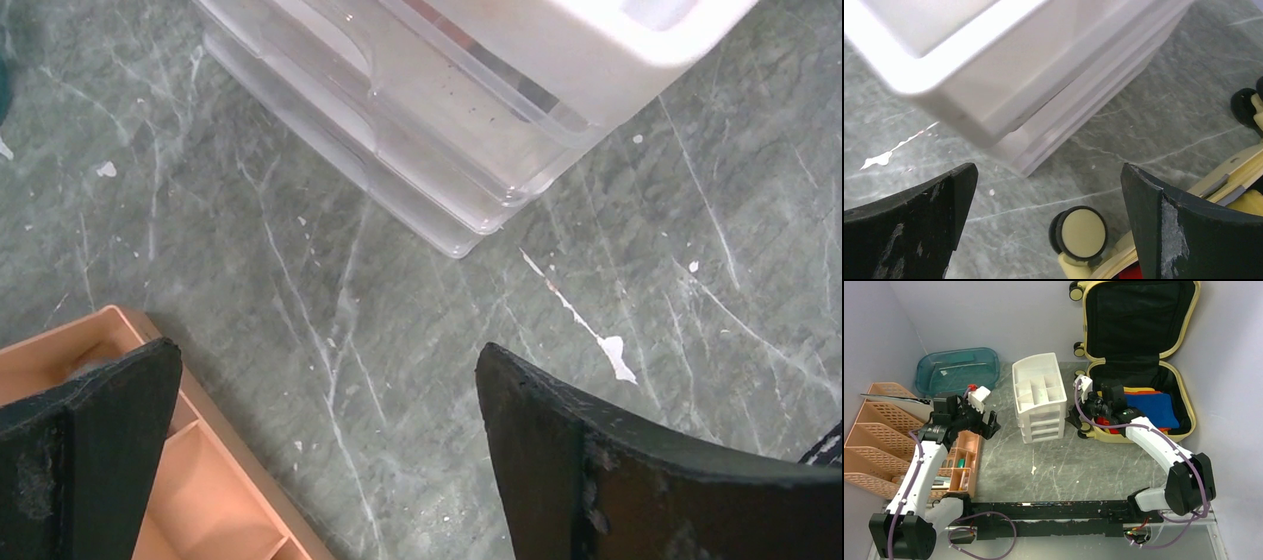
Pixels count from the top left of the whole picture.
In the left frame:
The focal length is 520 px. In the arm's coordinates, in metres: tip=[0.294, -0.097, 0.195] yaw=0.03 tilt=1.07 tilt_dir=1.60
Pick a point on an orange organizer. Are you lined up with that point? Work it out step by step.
Orange organizer: pixel (200, 500)
Going straight down, the gripper lands at: (335, 367)
Error right in the picture ≈ -0.075 m
Error up in the picture ≈ -0.077 m
Picture right, in the arm's axes = (cos(yaw), sin(yaw)) = (cos(0.03), sin(0.03)) = (1.000, 0.030)
Picture up, in the arm's axes = (-sin(yaw), cos(yaw)) = (-0.030, 1.000)
Move = error right × picture right + error up × picture up = -0.075 × (1.000, 0.030) + (-0.077) × (-0.030, 1.000) = (-0.073, -0.079) m
Target = tip + move = (0.294, -0.097) + (-0.073, -0.079) = (0.221, -0.176) m
Length of the move = √((-0.073)² + (-0.079)²) = 0.108 m
Lined up (within 0.02 m)? 0.108 ≥ 0.02, so no
